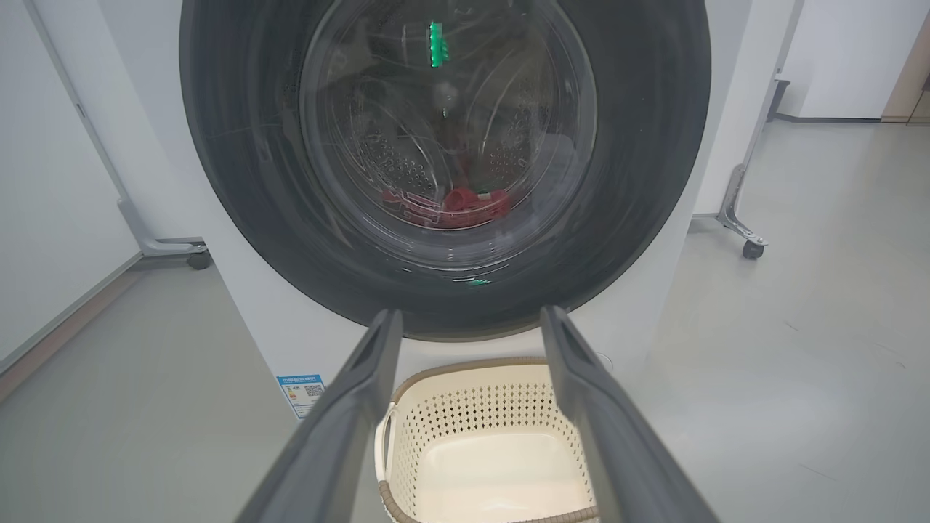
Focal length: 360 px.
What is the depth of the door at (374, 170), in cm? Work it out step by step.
Real size: about 45.0 cm
Opposite edges: (204, 170), (691, 170)
Size in pixels = 691 - 204 = 487 px
Depth = focal length * real size / size in pixels = 360 * 45.0 / 487 = 33.3 cm
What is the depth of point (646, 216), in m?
0.363
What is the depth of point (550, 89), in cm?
36.2
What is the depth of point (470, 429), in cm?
56.3
